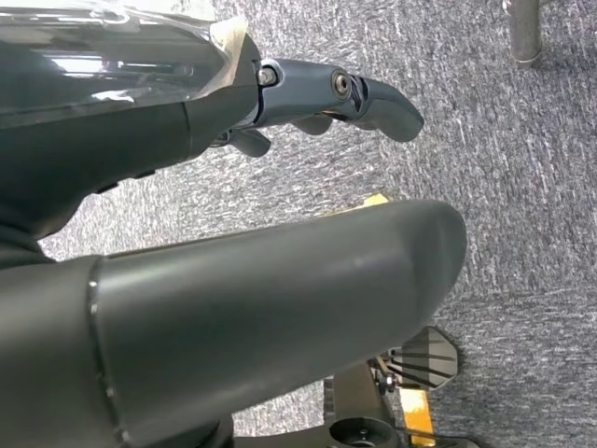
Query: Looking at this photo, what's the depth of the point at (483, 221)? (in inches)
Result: 23.5 in
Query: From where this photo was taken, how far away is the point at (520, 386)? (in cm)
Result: 56.4 cm
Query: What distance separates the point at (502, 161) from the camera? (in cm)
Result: 59.5 cm
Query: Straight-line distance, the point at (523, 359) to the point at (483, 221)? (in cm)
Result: 20.8 cm
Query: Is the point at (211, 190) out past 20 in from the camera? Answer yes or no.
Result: yes
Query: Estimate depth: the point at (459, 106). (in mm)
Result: 622 mm
